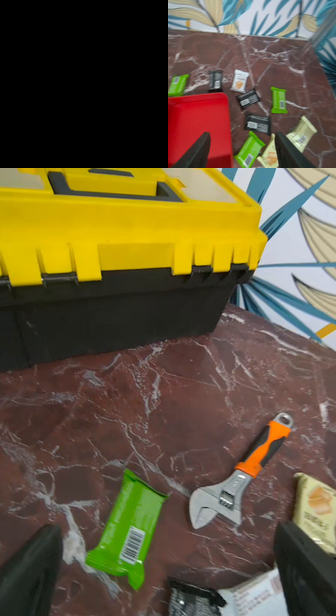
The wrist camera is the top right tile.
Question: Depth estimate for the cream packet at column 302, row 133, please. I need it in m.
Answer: 0.308 meters

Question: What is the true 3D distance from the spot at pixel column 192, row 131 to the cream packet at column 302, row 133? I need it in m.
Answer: 0.330 meters

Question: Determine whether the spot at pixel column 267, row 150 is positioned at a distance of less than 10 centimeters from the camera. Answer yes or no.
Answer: no

